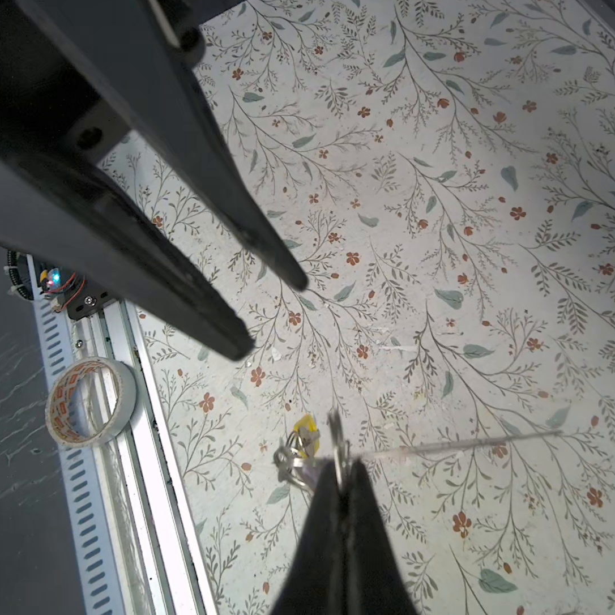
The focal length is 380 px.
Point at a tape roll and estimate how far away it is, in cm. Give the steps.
Location: (57, 410)
Edge pixels: (47, 402), (135, 402)
Apparent size = 135 - 47 = 88 px
Actual size ≈ 9.9 cm
Depth = focal length × actual size / apparent size = 380 × 9.9 / 88 = 42.8 cm
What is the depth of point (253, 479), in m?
0.402
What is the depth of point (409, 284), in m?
0.442
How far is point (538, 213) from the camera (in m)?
0.444
